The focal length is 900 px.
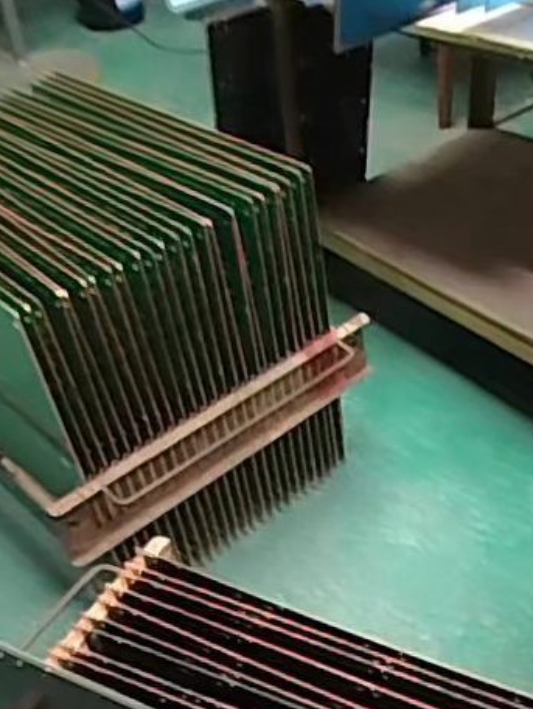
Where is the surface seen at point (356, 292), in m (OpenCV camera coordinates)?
(0.132, -0.089, 1.310)

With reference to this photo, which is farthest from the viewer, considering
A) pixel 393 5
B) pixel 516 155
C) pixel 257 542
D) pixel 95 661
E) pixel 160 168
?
pixel 516 155

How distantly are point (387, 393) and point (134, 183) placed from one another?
450mm

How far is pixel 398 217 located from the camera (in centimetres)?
148.7

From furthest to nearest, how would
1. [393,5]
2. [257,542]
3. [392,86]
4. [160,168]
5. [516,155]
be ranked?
[392,86], [516,155], [257,542], [160,168], [393,5]

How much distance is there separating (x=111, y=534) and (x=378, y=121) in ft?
3.463

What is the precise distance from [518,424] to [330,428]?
0.844ft

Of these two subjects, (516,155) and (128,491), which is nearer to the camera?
(128,491)

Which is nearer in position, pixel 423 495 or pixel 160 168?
pixel 160 168

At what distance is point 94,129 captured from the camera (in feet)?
3.234

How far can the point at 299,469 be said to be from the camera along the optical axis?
105.6cm

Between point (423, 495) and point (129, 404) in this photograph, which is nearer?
point (129, 404)

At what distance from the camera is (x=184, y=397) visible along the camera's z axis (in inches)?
35.00

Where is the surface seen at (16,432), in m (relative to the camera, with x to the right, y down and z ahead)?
(-0.280, 0.089, 1.022)

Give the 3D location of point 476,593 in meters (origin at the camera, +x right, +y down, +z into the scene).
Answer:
(0.224, 0.256, 0.929)

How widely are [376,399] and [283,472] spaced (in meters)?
0.187

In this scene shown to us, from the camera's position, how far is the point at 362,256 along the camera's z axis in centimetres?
121.6

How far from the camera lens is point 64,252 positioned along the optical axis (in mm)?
812

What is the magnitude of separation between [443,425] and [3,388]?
0.532 m

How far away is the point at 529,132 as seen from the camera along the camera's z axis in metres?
1.564

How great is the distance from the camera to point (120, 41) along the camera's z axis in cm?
226.4

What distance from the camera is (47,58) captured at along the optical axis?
217.2 cm

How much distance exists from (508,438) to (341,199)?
1.663ft
